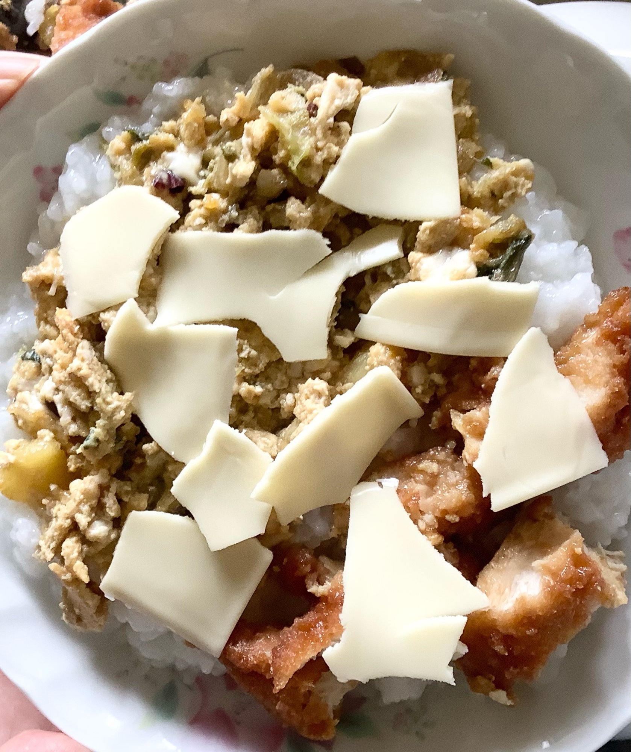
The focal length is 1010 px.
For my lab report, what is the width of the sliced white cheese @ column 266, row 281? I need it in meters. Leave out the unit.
0.033

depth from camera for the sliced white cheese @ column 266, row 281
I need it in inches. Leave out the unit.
10.4

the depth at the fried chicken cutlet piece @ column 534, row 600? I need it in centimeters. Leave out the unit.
24.8

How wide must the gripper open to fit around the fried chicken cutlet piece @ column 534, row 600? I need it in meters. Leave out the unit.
0.029

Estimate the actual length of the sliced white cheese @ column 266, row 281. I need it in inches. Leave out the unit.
2.5

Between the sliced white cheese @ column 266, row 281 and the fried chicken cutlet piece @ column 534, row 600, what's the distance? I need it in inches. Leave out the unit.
4.1

